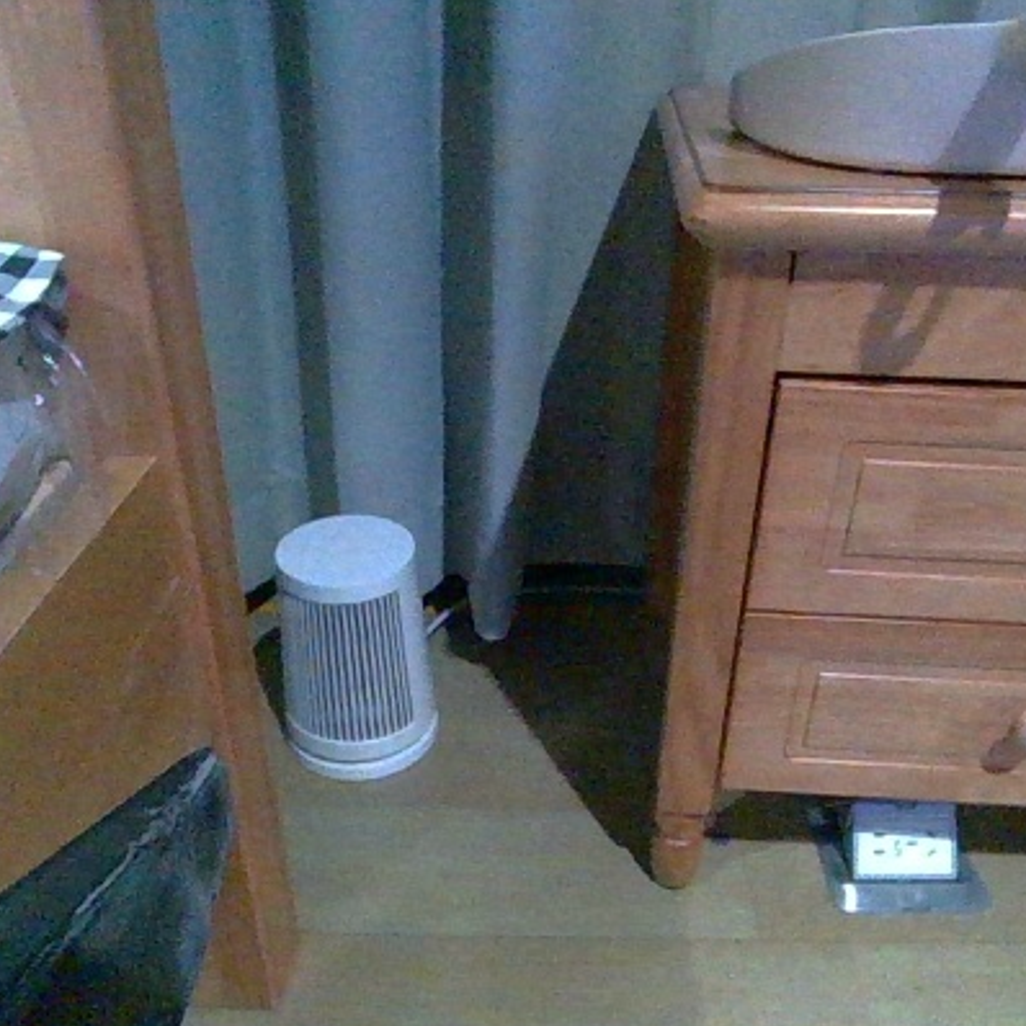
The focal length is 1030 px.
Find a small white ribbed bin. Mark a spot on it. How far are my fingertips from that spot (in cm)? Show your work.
Where the fingertips would meet: pixel (634, 795), depth: about 10.2 cm
Small white ribbed bin: pixel (359, 707), depth: about 85.0 cm
Forward = object depth - fingertip depth = 85.0 - 10.2 = 74.8 cm
Right of the fingertips: about -16.2 cm
Down from the fingertips: about 8.5 cm
Total distance = sqrt(forward^2 + right^2 + down^2) = sqrt(74.8^2 + (-16.2)^2 + 8.5^2) = 77.0 cm
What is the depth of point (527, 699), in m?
0.98
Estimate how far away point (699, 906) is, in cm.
77.4
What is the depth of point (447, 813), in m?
0.86
